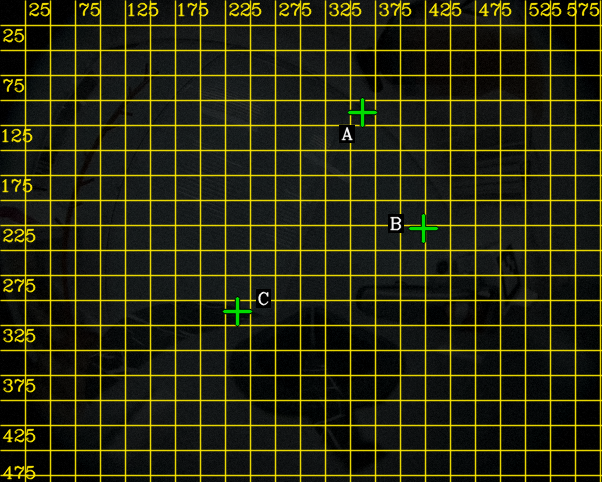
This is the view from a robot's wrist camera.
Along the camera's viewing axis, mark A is 91.2 cm out.
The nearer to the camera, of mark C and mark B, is mark C.
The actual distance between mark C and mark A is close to 169.5 cm.
